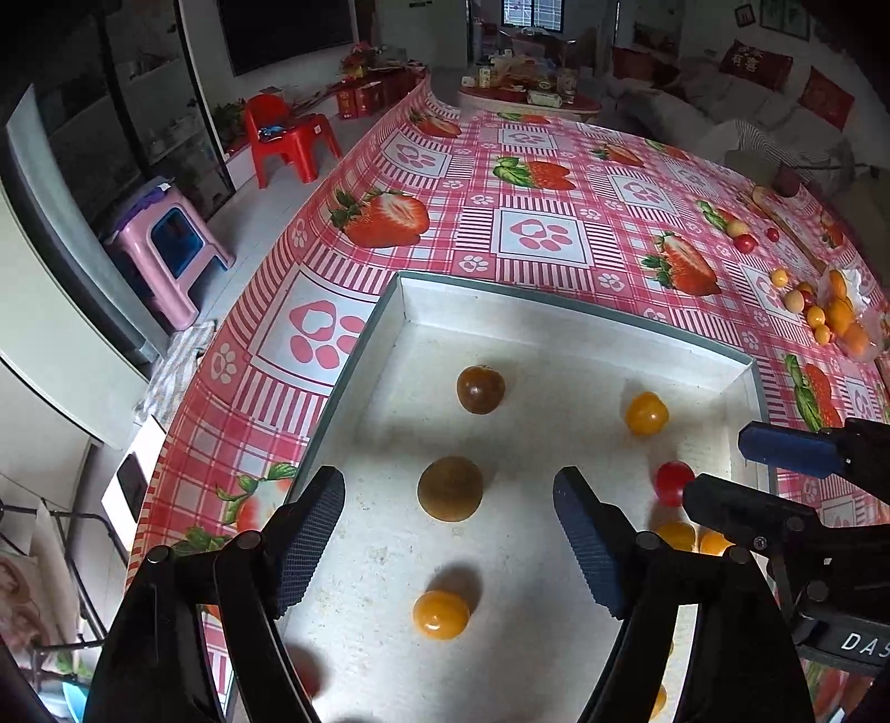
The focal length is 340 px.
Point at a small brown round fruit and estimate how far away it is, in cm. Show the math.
Position in the image: (480, 385)
Edges: (468, 411), (490, 367)
Size in pixels = sqrt((490 - 468)**2 + (411 - 367)**2) = 49 px
True size ~ 2.2 cm
Distance from the camera = focal length * true size / size in pixels = 340 * 2.2 / 49 = 15.3 cm
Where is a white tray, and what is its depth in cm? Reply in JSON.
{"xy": [533, 648], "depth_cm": 10.5}
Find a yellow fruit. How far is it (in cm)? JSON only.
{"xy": [678, 535], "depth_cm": 10.9}
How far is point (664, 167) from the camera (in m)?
0.35
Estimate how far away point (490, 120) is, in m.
0.41
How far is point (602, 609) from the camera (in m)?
0.11
